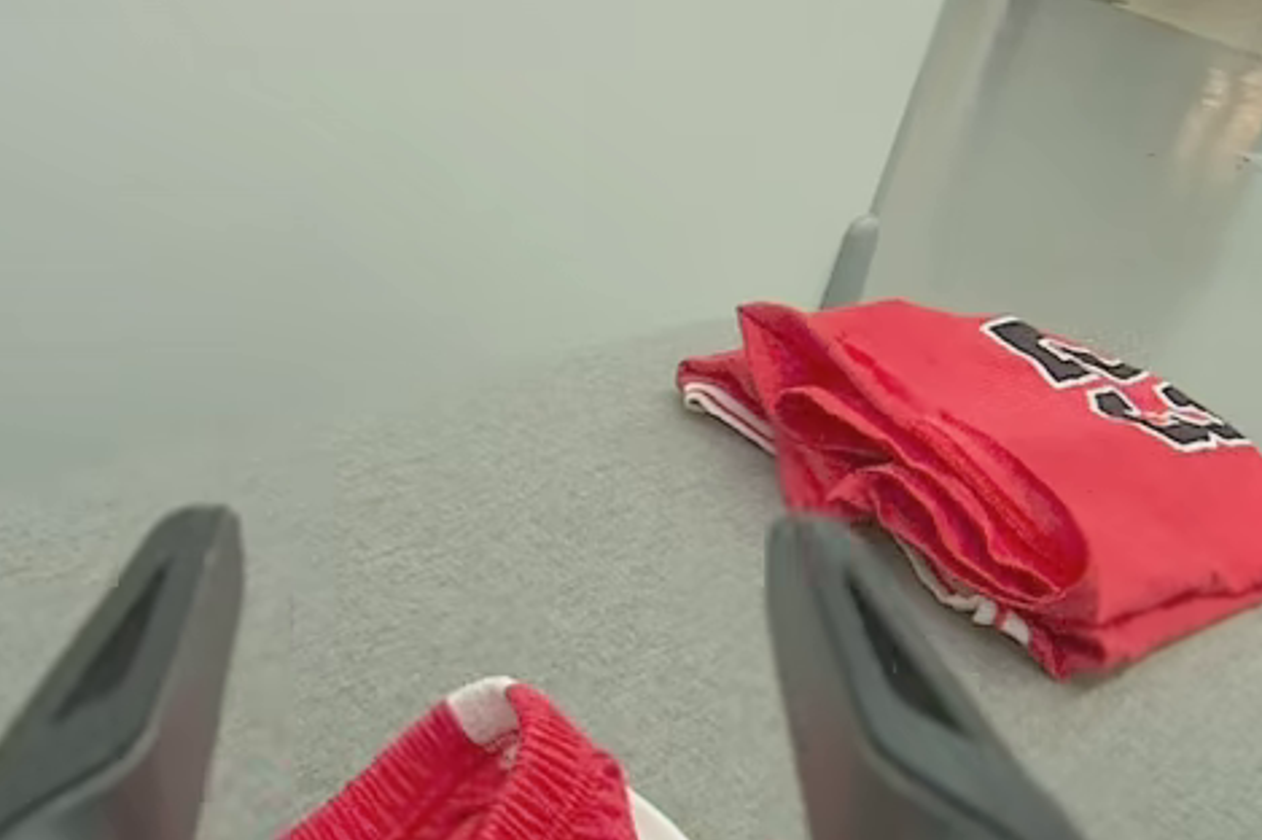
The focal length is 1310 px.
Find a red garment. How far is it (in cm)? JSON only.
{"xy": [1077, 545], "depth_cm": 37.3}
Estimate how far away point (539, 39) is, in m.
0.798
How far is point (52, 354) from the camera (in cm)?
69.4
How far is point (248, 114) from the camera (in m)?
0.696
